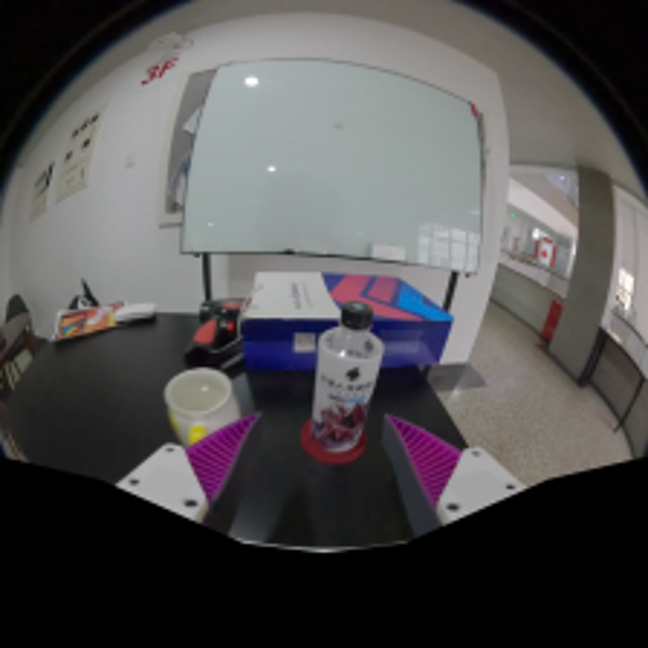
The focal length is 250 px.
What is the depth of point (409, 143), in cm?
75.5
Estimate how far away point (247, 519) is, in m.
0.196
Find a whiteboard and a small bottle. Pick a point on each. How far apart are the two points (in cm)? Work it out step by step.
Whiteboard: at (331, 157), depth ~ 75.7 cm
Small bottle: at (348, 357), depth ~ 23.3 cm
Offset in the image plane ~ 61.6 cm
Depth offset = 75.7 - 23.3 = 52.4 cm
Total distance = sqrt(offset in the image plane**2 + depth offset**2) = sqrt(61.6**2 + 52.4**2) = 80.9 cm
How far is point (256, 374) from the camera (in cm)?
43.2
